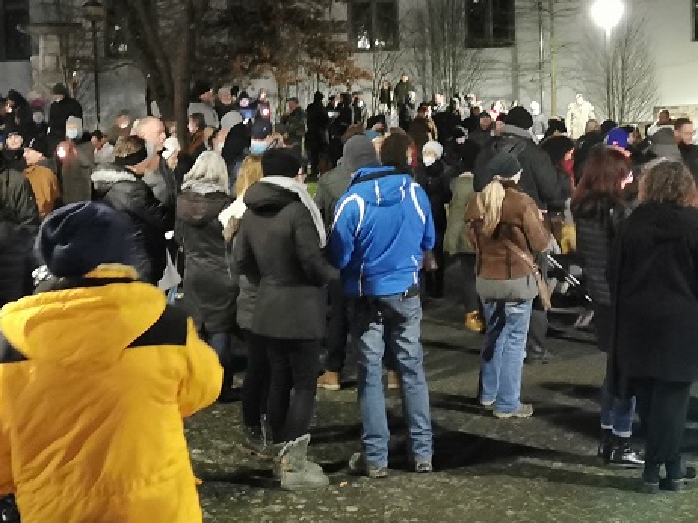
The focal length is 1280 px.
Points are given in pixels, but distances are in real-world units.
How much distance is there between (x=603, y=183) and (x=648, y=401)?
7.82ft

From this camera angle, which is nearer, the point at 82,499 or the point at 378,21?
the point at 82,499

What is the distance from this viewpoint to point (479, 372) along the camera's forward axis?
32.6 feet

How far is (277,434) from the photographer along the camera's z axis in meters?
7.86

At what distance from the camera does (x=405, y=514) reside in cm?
701

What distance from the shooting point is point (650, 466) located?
7.34 metres

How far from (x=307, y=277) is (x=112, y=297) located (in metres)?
3.93

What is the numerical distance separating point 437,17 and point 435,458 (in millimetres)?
33490

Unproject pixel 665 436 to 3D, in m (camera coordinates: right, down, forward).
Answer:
(1.77, 0.97, 7.23)

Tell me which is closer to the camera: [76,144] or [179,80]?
[76,144]

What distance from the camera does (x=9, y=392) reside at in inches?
144

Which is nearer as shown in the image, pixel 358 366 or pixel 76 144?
pixel 358 366

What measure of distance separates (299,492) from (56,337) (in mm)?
4035

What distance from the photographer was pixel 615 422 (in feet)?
25.6

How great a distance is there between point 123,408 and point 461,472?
171 inches

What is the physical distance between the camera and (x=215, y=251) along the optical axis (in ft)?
29.5

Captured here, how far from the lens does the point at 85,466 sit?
3652mm

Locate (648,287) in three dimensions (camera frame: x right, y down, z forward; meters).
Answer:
(1.66, 0.14, 7.11)

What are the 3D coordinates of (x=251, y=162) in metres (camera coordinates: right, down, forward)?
(-0.71, -0.72, 9.25)

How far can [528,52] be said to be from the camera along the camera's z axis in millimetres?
42493

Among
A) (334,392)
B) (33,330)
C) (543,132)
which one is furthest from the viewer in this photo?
(543,132)

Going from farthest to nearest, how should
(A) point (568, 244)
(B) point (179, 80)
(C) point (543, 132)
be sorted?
(B) point (179, 80)
(C) point (543, 132)
(A) point (568, 244)

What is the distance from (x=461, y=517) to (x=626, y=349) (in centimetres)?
131
